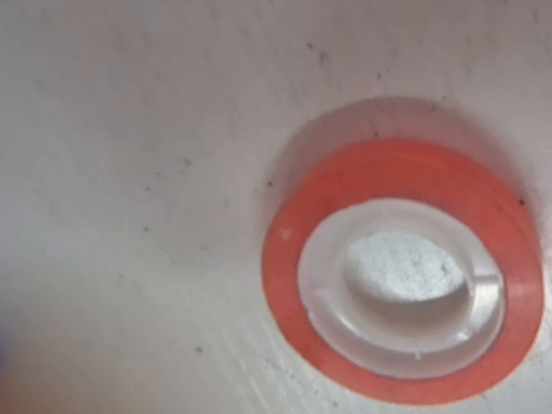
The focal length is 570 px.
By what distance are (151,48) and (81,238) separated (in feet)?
0.15

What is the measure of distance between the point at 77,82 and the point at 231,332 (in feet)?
0.19

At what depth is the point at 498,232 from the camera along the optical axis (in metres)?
0.10

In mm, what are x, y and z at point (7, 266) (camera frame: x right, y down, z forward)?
(-55, 13, 153)

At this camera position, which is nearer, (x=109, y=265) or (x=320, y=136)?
(x=320, y=136)

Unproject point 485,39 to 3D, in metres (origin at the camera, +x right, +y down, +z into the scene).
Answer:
(0.033, -0.025, 0.088)

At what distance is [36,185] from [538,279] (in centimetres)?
10.3

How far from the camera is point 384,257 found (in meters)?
0.11

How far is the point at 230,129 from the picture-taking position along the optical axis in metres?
0.11

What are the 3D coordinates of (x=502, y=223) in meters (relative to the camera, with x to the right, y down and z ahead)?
(0.041, 0.003, 0.097)

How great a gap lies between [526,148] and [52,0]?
3.33 inches

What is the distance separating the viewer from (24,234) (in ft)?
0.48

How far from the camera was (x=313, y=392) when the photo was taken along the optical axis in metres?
0.14

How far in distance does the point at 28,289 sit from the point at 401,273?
0.09 meters

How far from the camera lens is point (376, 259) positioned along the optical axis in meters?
0.12

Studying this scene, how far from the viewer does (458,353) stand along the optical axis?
0.12 m

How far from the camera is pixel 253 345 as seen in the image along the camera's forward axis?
0.454ft

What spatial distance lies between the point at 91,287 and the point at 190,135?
47 millimetres

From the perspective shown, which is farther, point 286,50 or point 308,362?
point 308,362

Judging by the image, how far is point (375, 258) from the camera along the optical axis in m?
0.12

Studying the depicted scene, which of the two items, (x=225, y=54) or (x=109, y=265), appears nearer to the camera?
(x=225, y=54)
